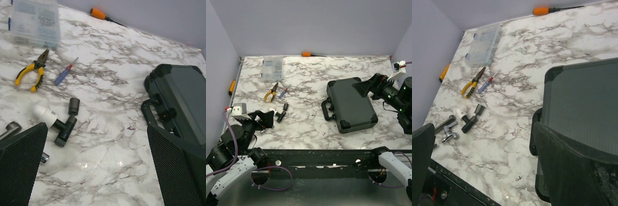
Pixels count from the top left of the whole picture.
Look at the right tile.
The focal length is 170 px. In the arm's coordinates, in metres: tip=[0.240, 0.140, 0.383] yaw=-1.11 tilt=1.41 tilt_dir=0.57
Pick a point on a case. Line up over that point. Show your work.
Case: pixel (585, 98)
Spot straight below the gripper: (571, 171)
Gap right in the picture ~ 0.081 m
Gap up in the picture ~ 0.132 m
Picture right, in the arm's axes = (cos(yaw), sin(yaw)) = (cos(-1.11), sin(-1.11)) = (0.445, -0.896)
Picture up, in the arm's axes = (-sin(yaw), cos(yaw)) = (0.896, 0.445)
Move = gap right * picture right + gap up * picture up = 0.081 * (0.445, -0.896) + 0.132 * (0.896, 0.445) = (0.154, -0.014) m
New position = tip + move = (0.240, 0.140) + (0.154, -0.014) = (0.394, 0.126) m
Length of the move = sqrt(0.154**2 + (-0.014)**2) = 0.155 m
Already lined up (within 0.02 m)? 0.155 >= 0.02, so no
